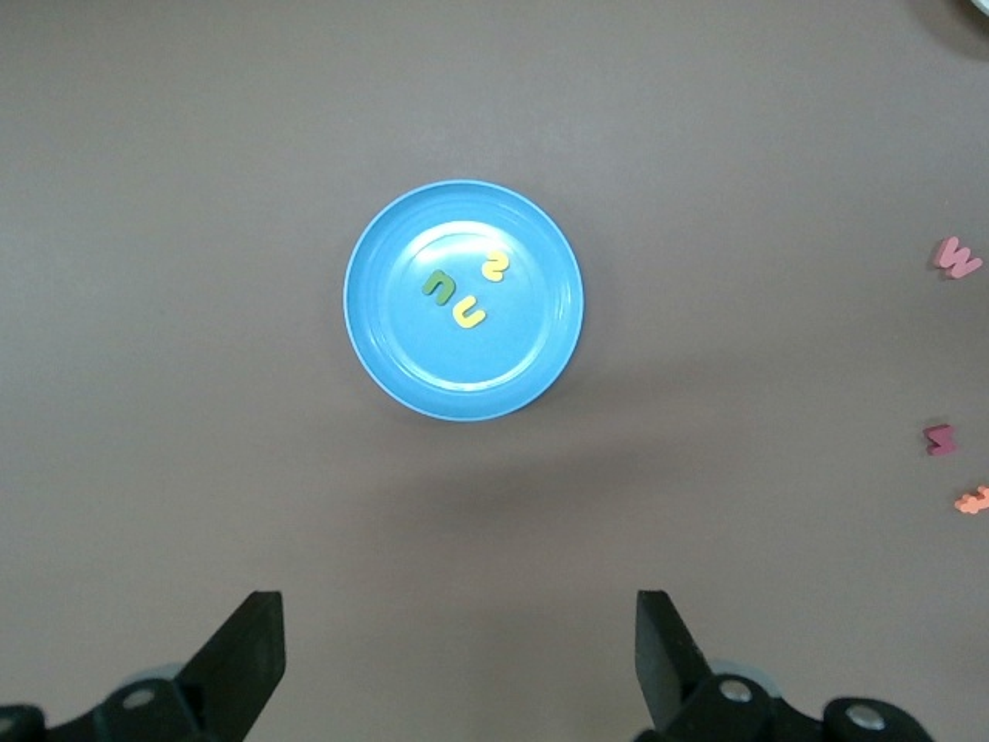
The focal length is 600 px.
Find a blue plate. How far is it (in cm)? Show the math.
Location: (465, 289)
Endpoints: (464, 181), (464, 421)
Apparent size = 421 - 181 = 240 px
True size: about 19.7 cm
Depth = focal length * true size / apparent size = 600 * 19.7 / 240 = 49.2 cm
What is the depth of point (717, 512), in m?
0.545
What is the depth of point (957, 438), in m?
0.529
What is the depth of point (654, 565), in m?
0.555
